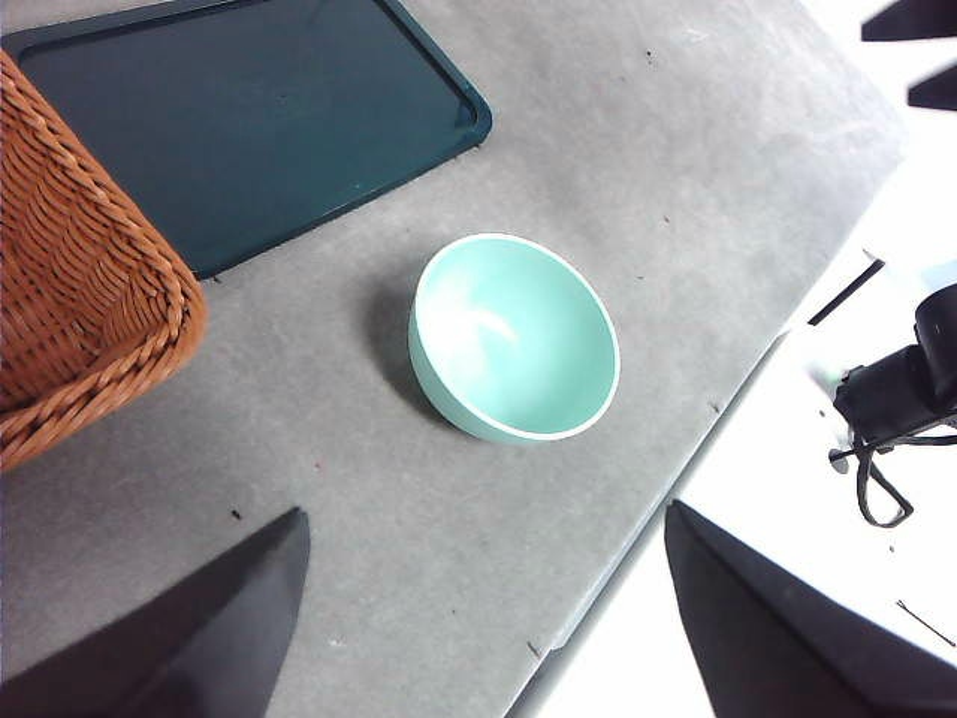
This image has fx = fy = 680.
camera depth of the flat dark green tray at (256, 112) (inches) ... 15.9
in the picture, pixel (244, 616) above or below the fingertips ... below
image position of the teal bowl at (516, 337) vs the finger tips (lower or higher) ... higher
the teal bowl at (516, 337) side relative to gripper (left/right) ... right
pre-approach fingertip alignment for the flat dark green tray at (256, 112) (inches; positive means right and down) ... -5.5, -2.6
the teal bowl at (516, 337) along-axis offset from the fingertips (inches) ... 11.5
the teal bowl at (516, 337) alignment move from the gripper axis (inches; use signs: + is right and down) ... 0.6, 2.5
